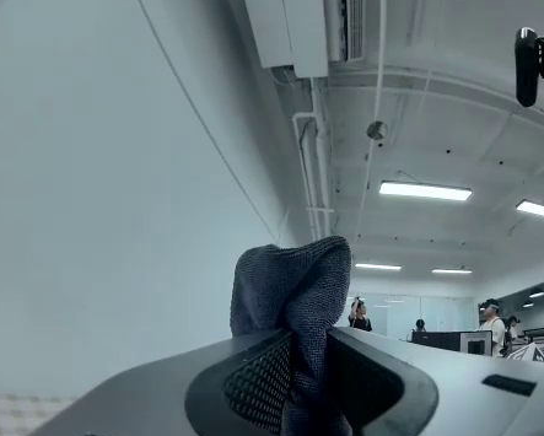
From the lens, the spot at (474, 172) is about 189.9 centimeters away.
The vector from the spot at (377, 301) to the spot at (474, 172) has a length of 412.3 centimeters.
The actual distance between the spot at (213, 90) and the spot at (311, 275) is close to 142.9 centimeters.
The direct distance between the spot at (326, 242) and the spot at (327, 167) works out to 214.3 centimeters.
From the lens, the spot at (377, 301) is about 443.1 centimeters away.
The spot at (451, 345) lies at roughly 98.8 centimeters from the camera.
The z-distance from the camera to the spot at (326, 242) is 10.0 centimeters.
